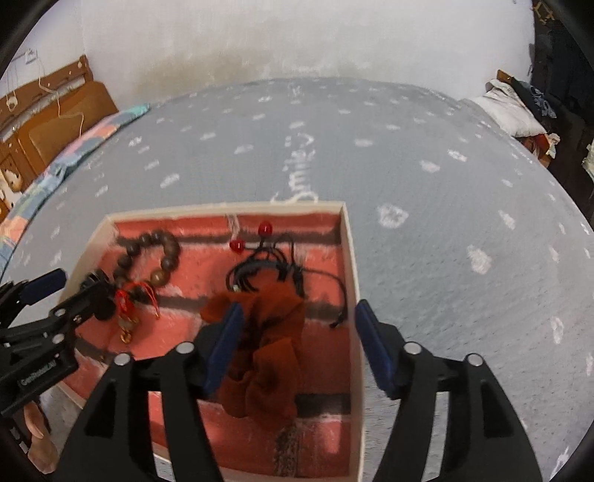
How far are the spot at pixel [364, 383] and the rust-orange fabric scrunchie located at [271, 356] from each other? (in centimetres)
Somewhere around 5.9 centimetres.

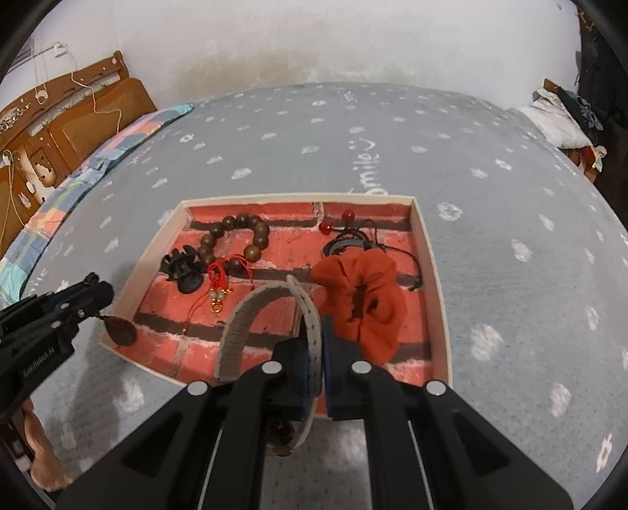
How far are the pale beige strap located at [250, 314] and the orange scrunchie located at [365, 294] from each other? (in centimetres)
Somewhere around 9.5 centimetres.

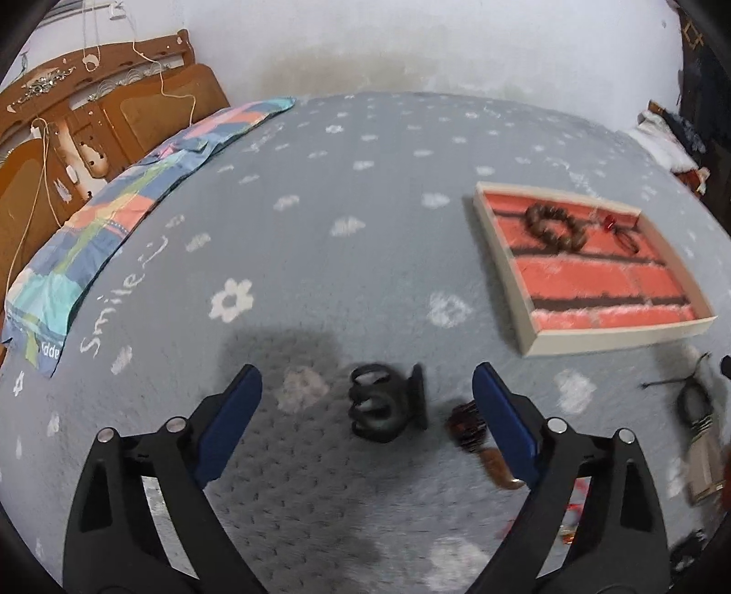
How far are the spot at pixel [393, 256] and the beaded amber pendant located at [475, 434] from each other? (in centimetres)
Somewhere around 19.2 centimetres.

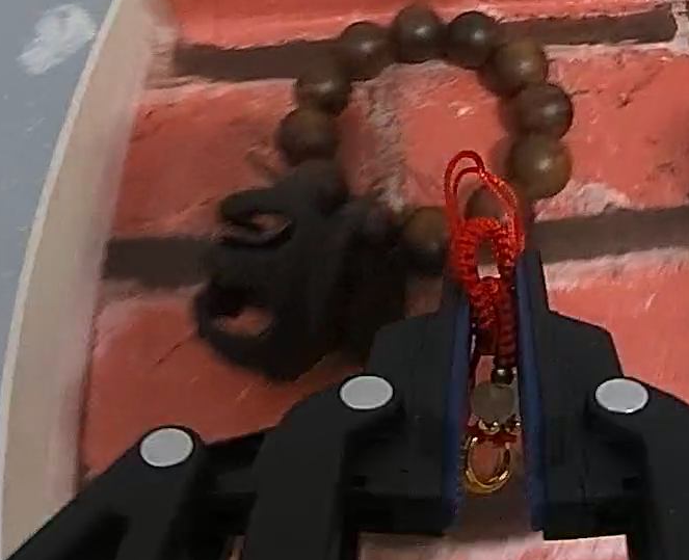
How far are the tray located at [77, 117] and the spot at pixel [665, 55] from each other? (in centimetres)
Somewhere around 20.3 centimetres.

